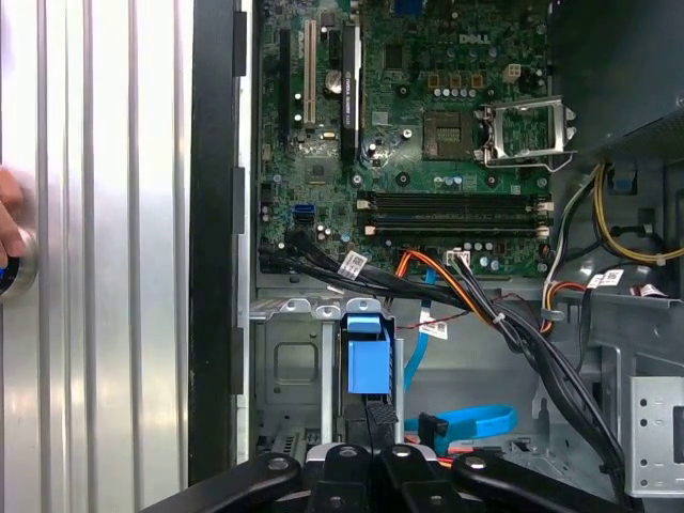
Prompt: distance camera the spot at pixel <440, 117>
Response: 35.7 centimetres.

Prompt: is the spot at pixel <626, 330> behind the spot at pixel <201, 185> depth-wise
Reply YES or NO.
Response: YES.

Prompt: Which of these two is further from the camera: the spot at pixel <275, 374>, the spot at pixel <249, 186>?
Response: The spot at pixel <275, 374>.

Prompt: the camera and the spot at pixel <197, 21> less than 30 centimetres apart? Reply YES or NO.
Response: YES.

